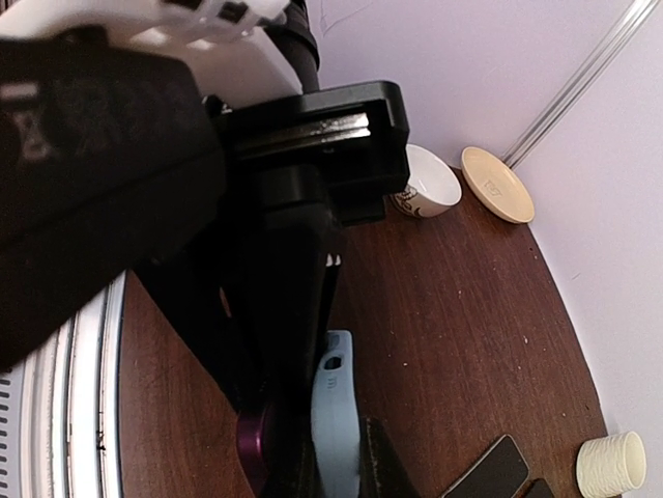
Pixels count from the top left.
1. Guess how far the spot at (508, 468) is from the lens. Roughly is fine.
Around 33 centimeters.
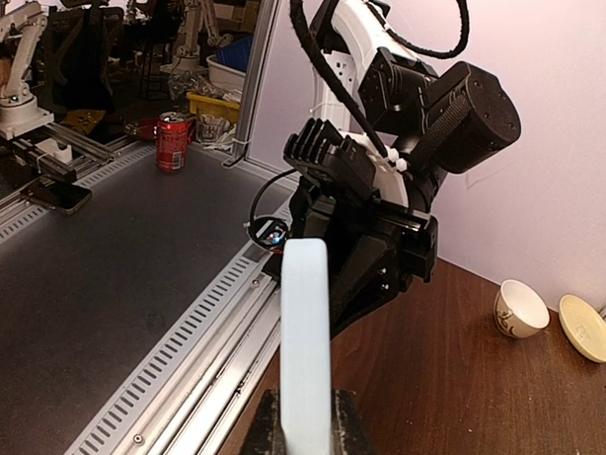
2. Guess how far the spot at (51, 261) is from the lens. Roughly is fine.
Around 40 centimeters.
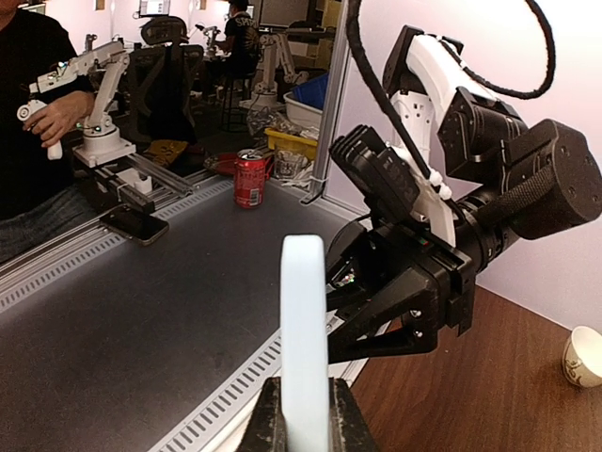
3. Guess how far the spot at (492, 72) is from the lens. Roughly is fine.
Around 46 centimeters.
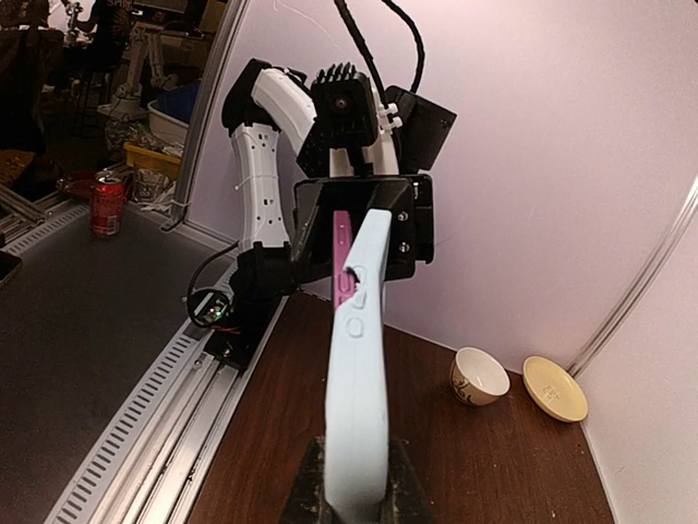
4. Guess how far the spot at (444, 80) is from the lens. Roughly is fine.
Around 58 centimeters.
